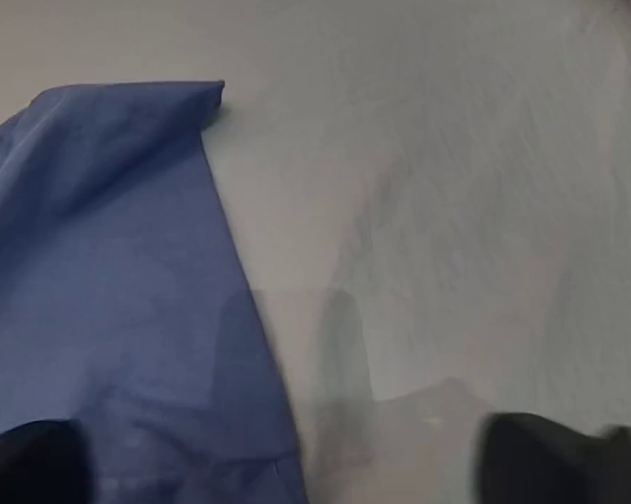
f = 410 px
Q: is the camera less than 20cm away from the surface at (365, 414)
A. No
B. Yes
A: B. Yes
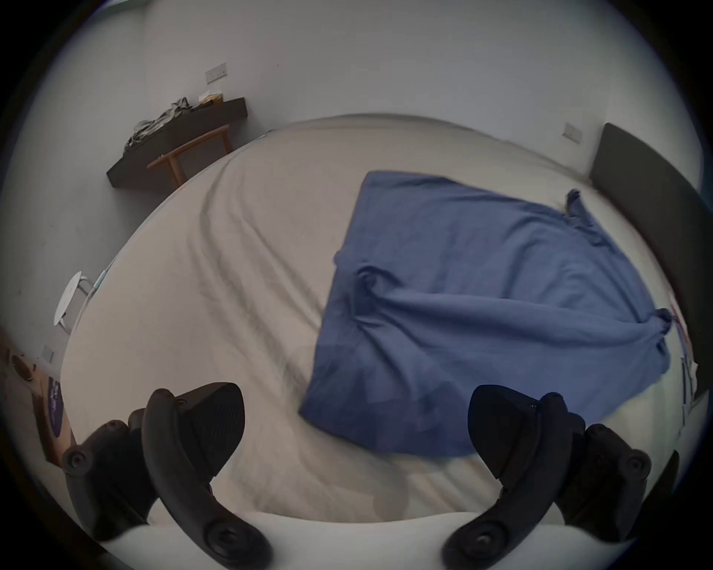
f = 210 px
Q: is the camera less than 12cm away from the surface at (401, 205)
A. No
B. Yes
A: A. No
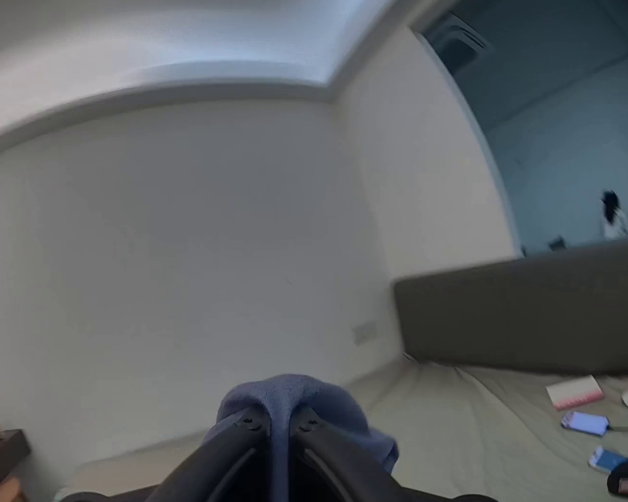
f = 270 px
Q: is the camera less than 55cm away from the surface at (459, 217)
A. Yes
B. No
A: B. No
